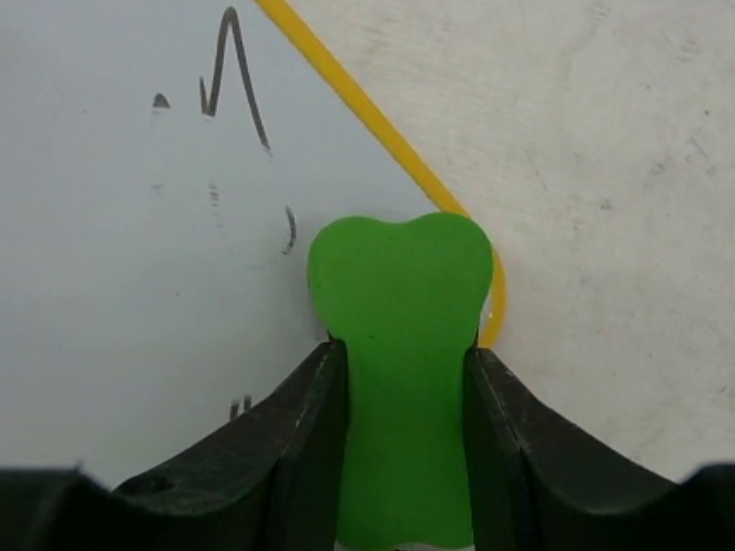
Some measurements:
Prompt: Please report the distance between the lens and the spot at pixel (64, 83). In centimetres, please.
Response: 23.7 cm

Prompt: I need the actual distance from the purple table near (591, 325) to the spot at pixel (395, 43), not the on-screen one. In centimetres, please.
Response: I can't find the purple table in this picture.

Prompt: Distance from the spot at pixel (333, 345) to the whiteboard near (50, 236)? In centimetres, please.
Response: 12.4 cm

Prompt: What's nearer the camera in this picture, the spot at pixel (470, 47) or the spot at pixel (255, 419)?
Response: the spot at pixel (255, 419)

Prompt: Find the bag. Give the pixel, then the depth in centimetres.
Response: I can't spot any bag.

